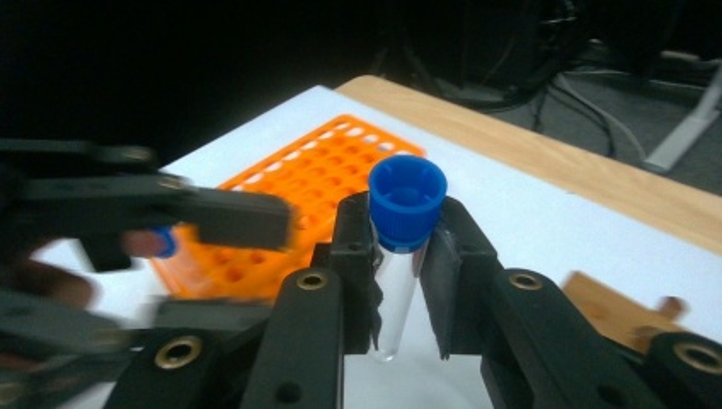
Taking its longest dimension, the blue cap at (407,181) measures about 1.9 centimeters.
The blue cap at (407,181) has a width of 1.2 centimeters.
